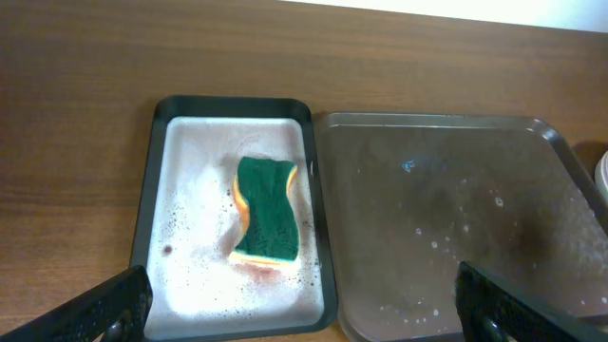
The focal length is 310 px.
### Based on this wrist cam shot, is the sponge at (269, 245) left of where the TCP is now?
Yes

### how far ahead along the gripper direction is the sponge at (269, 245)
170mm

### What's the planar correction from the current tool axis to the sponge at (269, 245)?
35mm left, 127mm down

